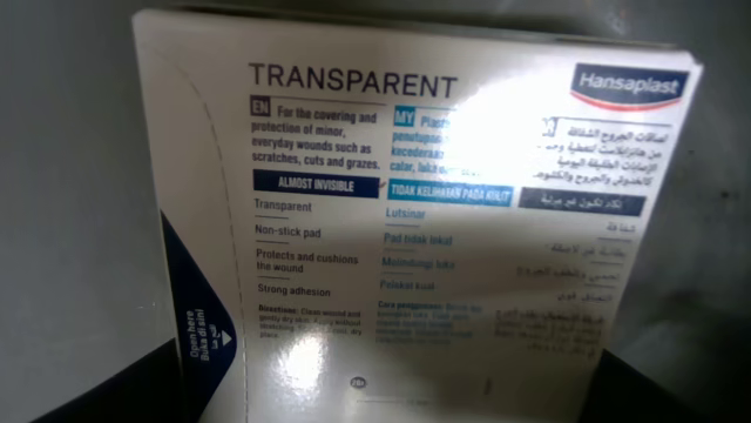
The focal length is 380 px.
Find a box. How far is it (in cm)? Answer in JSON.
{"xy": [411, 168], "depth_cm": 5.9}
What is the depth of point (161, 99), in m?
0.056
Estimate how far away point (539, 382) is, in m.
0.072
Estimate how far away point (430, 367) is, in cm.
7.1
